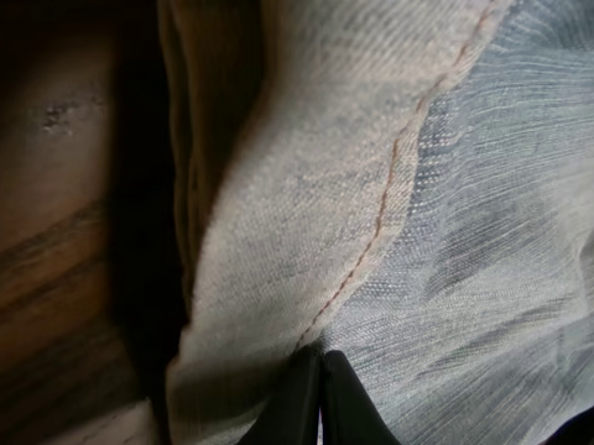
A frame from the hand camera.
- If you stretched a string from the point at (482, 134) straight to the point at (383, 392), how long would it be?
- roughly 3.2 inches
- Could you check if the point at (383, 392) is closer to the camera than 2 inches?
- no
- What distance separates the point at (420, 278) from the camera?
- roughly 4.4 inches
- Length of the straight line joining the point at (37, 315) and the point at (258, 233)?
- roughly 1.4 inches
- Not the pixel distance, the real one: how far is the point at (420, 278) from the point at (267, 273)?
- roughly 2.0 inches
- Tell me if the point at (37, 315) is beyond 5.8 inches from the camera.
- no
